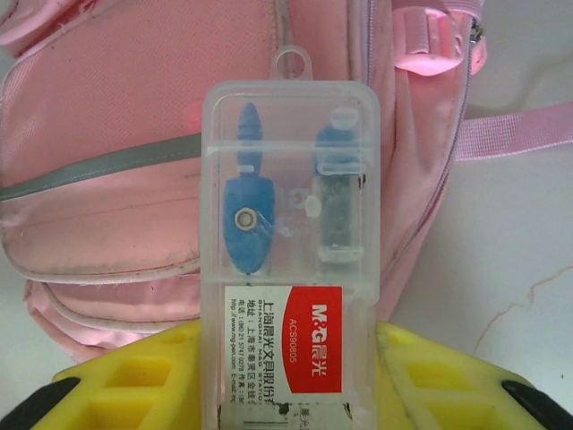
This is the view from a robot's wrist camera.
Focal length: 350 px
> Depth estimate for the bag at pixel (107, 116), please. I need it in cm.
Roughly 18.8 centimetres.
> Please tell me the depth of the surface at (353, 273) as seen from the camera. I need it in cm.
It's about 9.1 centimetres away.
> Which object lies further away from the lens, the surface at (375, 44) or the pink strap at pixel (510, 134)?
The pink strap at pixel (510, 134) lies farther out.
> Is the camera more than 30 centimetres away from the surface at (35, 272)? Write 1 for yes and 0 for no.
0
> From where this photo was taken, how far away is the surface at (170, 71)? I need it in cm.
17.3 centimetres, roughly.
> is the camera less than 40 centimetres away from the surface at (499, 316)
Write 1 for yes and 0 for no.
1
